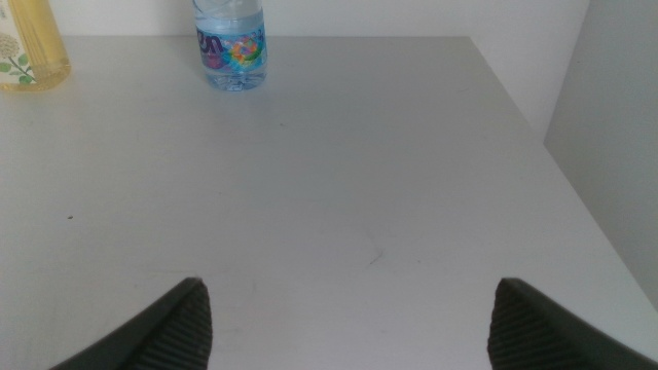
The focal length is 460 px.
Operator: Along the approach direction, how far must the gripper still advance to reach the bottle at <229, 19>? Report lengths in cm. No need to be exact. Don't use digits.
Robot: Thirty-six centimetres.
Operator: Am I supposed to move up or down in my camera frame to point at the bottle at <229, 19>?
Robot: Up.
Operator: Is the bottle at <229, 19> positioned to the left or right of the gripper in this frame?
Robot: Left.
